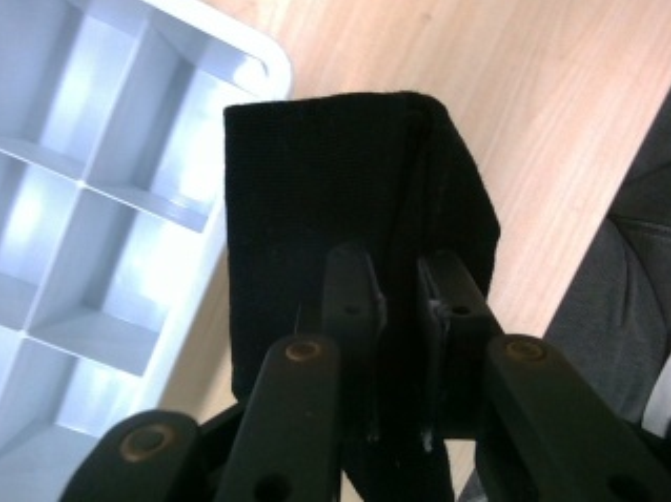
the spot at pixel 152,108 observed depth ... 0.232 m
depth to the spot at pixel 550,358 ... 0.068 m
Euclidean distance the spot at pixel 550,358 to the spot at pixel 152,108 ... 0.224 m
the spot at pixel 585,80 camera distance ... 0.262 m
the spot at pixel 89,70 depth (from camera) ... 0.238 m
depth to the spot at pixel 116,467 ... 0.052 m
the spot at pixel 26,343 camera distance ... 0.207 m
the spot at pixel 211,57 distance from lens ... 0.205 m
